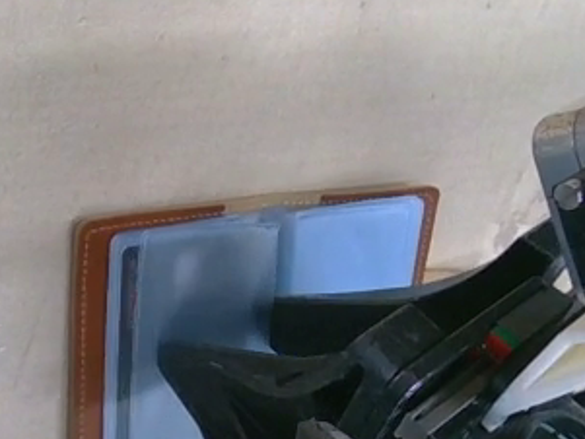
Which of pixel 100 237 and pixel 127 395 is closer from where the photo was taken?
pixel 100 237

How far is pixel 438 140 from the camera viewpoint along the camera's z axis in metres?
0.364

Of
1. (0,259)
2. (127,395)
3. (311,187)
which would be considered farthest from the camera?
(311,187)

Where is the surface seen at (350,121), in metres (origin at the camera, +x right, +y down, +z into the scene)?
(0.020, -0.036, 0.328)

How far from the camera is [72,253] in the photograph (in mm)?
264

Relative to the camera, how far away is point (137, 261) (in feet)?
0.898

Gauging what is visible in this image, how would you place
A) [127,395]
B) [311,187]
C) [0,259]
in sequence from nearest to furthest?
[0,259] < [127,395] < [311,187]

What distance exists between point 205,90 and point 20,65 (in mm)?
66

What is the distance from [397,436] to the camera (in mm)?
196

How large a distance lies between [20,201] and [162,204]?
0.052 meters

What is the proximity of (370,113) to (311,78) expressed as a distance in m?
0.034

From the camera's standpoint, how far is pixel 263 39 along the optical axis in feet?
0.953

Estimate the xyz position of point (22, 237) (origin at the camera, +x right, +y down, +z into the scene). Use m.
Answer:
(-0.084, 0.005, 0.250)

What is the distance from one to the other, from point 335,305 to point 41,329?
0.098m

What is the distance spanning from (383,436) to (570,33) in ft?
0.848

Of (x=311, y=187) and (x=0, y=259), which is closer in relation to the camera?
(x=0, y=259)

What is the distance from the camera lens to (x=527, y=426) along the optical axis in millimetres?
209

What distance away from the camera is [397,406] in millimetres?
192

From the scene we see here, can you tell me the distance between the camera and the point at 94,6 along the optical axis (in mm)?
246

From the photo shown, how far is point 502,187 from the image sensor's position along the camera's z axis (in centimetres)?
40.2

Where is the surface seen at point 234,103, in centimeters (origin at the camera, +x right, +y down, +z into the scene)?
(-2.1, -3.9, 29.0)

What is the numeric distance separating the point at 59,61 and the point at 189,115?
0.051 meters
